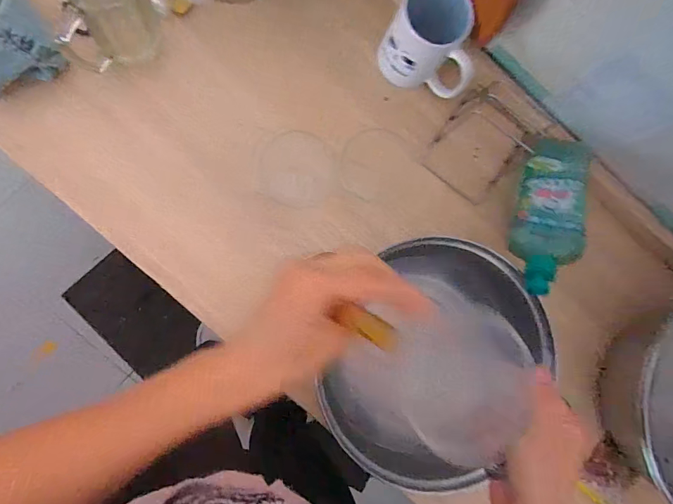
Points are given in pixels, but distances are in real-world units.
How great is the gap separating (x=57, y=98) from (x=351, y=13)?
0.380 meters

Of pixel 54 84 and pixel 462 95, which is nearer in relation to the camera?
pixel 54 84

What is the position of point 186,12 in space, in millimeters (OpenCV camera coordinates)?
(-193, -307, 498)

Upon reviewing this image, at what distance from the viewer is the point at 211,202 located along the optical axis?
48.3cm

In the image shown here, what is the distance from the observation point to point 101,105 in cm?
46.5

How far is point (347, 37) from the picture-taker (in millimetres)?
526

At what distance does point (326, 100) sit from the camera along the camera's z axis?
0.527 meters

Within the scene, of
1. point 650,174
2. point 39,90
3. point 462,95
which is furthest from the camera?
point 650,174

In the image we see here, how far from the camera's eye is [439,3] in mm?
463

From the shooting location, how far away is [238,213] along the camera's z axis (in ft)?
1.597

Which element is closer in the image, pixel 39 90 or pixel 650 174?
pixel 39 90

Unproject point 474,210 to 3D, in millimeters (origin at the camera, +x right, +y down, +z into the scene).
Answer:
(180, -54, 543)

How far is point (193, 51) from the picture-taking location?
19.82 inches

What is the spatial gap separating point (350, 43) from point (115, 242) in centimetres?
38.9

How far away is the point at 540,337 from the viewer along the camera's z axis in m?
0.465

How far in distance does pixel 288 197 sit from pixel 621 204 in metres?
0.419

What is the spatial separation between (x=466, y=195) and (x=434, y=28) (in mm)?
204

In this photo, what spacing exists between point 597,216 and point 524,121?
0.151 metres

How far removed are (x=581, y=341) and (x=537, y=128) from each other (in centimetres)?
28.3

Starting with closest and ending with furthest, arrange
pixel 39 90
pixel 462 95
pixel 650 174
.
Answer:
pixel 39 90
pixel 462 95
pixel 650 174

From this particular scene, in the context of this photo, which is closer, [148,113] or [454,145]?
[148,113]

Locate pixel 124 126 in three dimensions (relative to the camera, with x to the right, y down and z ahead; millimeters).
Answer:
(-260, -153, 468)

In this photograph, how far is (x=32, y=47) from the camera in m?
0.406
